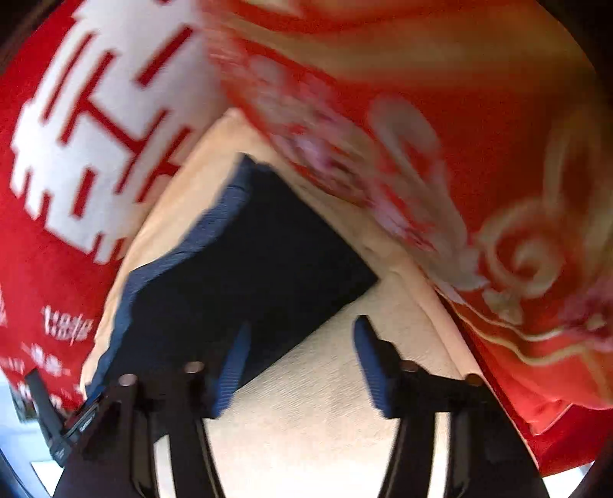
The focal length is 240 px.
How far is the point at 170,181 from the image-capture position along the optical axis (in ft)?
0.840

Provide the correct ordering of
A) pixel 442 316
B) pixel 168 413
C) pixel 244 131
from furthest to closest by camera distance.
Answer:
pixel 244 131 > pixel 442 316 > pixel 168 413

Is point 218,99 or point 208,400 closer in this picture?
point 208,400

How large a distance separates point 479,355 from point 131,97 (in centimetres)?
35.9

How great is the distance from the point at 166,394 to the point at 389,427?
149 mm

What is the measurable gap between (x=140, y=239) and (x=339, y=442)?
1.150 feet

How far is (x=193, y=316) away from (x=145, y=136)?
0.197 m

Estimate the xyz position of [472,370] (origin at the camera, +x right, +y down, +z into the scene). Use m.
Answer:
(0.112, 0.071, 0.112)

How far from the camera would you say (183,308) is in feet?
0.679

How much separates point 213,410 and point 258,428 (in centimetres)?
14.8

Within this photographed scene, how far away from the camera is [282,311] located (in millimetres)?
174

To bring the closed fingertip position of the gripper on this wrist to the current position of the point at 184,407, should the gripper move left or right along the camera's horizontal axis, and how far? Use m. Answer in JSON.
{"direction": "left", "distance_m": 0.036}

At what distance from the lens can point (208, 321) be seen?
0.646 ft

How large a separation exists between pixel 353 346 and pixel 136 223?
0.307m

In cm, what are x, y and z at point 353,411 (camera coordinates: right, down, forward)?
(3.8, 10.9, 14.4)

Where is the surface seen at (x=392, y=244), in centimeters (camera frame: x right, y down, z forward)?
(6.1, -1.1, 15.0)

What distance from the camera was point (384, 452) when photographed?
127 millimetres

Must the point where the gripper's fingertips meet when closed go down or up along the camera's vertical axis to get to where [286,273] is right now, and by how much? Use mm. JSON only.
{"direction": "up", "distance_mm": 27}

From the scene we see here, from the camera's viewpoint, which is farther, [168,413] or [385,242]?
[385,242]

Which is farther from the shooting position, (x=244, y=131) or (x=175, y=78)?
(x=244, y=131)

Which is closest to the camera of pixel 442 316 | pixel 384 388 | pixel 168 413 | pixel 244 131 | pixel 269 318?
pixel 168 413

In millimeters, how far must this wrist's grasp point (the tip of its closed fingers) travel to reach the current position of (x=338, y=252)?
61

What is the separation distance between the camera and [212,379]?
71 mm

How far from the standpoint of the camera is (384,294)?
0.149 metres

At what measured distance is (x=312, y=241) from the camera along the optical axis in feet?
0.571

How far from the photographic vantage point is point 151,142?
0.196m

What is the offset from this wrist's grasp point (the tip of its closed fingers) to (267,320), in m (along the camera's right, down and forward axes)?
(-0.027, 0.009, 0.048)
